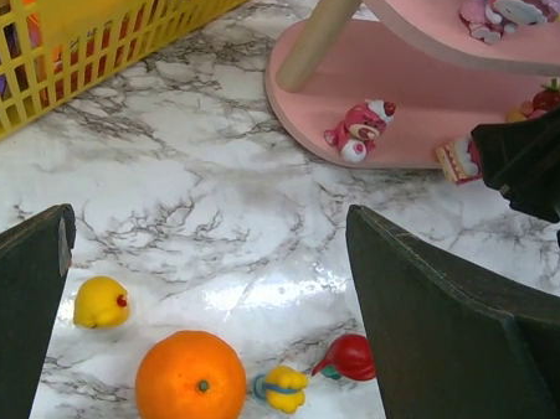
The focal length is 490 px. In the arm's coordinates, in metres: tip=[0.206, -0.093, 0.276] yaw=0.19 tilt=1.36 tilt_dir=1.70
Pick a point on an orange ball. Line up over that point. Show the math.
Orange ball: at (191, 383)
Going straight down, the gripper lands at: (130, 332)
Gap right in the image ≈ 0.036 m
Gap up in the image ≈ -0.040 m
Image right, in the arm's axes = (cos(yaw), sin(yaw)) = (cos(0.19), sin(0.19)) = (0.982, 0.189)
Image up, in the arm's axes = (-sin(yaw), cos(yaw)) = (-0.189, 0.982)
Move = gap right · image right + gap up · image up = 0.036 · (0.982, 0.189) + (-0.040) · (-0.189, 0.982) = (0.043, -0.032) m
New position = tip + move = (0.206, -0.093) + (0.043, -0.032) = (0.249, -0.125) m
Length of the move = √(0.043² + (-0.032)²) = 0.054 m
Already lined up (within 0.02 m)? 0.054 ≥ 0.02, so no
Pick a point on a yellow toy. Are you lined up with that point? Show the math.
Yellow toy: at (99, 303)
Going straight down, the gripper lands at: (130, 332)
Gap right in the image ≈ -0.026 m
Gap up in the image ≈ 0.011 m
Image right, in the arm's axes = (cos(yaw), sin(yaw)) = (cos(0.19), sin(0.19)) = (0.982, 0.189)
Image up, in the arm's axes = (-sin(yaw), cos(yaw)) = (-0.189, 0.982)
Move = gap right · image right + gap up · image up = -0.026 · (0.982, 0.189) + 0.011 · (-0.189, 0.982) = (-0.028, 0.006) m
New position = tip + move = (0.206, -0.093) + (-0.028, 0.006) = (0.178, -0.087) m
Length of the move = √((-0.028)² + 0.006²) = 0.029 m
Lined up (within 0.02 m)? 0.029 ≥ 0.02, so no
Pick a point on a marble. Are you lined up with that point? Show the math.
Marble: at (203, 206)
Going straight down, the gripper lands at: (130, 332)
Gap right in the image ≈ 0.055 m
Gap up in the image ≈ 0.110 m
Image right, in the arm's axes = (cos(yaw), sin(yaw)) = (cos(0.19), sin(0.19)) = (0.982, 0.189)
Image up, in the arm's axes = (-sin(yaw), cos(yaw)) = (-0.189, 0.982)
Move = gap right · image right + gap up · image up = 0.055 · (0.982, 0.189) + 0.110 · (-0.189, 0.982) = (0.033, 0.118) m
New position = tip + move = (0.206, -0.093) + (0.033, 0.118) = (0.239, 0.025) m
Length of the move = √(0.033² + 0.118²) = 0.123 m
Lined up (within 0.02 m)? 0.123 ≥ 0.02, so no
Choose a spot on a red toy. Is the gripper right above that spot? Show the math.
Red toy: at (368, 119)
Going straight down, the gripper lands at: (130, 332)
Gap right in the image ≈ 0.183 m
Gap up in the image ≈ 0.171 m
Image right, in the arm's axes = (cos(yaw), sin(yaw)) = (cos(0.19), sin(0.19)) = (0.982, 0.189)
Image up, in the arm's axes = (-sin(yaw), cos(yaw)) = (-0.189, 0.982)
Move = gap right · image right + gap up · image up = 0.183 · (0.982, 0.189) + 0.171 · (-0.189, 0.982) = (0.147, 0.203) m
New position = tip + move = (0.206, -0.093) + (0.147, 0.203) = (0.353, 0.110) m
Length of the move = √(0.147² + 0.203²) = 0.251 m
Lined up (within 0.02 m)? 0.251 ≥ 0.02, so no
